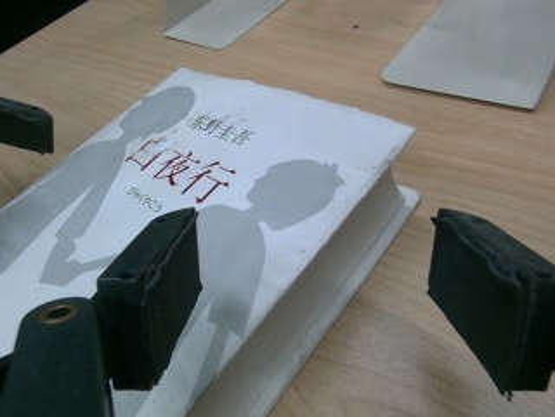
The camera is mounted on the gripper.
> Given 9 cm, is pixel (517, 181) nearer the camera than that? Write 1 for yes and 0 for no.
0
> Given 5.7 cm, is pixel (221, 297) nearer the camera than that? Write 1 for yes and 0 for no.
0
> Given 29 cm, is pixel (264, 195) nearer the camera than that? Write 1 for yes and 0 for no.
1
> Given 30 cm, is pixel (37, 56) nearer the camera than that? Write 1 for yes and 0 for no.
0
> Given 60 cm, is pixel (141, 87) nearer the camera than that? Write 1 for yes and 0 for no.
1
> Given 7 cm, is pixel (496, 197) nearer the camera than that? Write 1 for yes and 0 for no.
0
